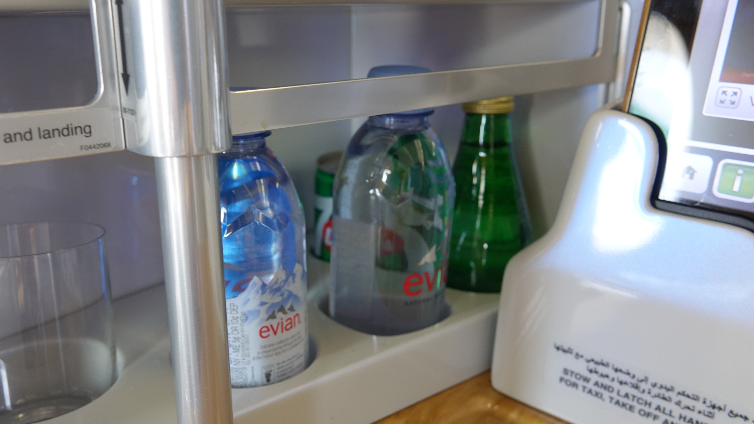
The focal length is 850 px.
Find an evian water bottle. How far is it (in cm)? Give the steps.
Position in the image: (392, 223)
Edges: (384, 333), (402, 66)
Size in the image = √((402 - 384)² + (333 - 66)²) = 268 px
Physical size ≈ 15.4 cm
Depth = focal length · physical size / size in the image = 850 · 15.4 / 268 = 48.8 cm
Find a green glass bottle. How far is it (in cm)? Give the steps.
Position in the image: (485, 199)
Edges: (481, 291), (491, 99)
Size in the image = √((491 - 481)² + (291 - 99)²) = 192 px
Physical size ≈ 12.3 cm
Depth = focal length · physical size / size in the image = 850 · 12.3 / 192 = 54.5 cm
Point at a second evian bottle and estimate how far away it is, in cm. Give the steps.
Position in the image: (263, 264)
Edges: (253, 133), (271, 382)
Size in the image = √((271 - 253)² + (382 - 133)²) = 250 px
Physical size ≈ 12.8 cm
Depth = focal length · physical size / size in the image = 850 · 12.8 / 250 = 43.5 cm
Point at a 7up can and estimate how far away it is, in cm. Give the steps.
Position in the image: (324, 203)
Edges: (320, 258), (328, 153)
Size in the image = √((328 - 320)² + (258 - 153)²) = 105 px
Physical size ≈ 7.5 cm
Depth = focal length · physical size / size in the image = 850 · 7.5 / 105 = 60.7 cm
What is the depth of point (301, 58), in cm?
60.8
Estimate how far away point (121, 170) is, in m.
0.529
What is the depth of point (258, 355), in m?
0.429
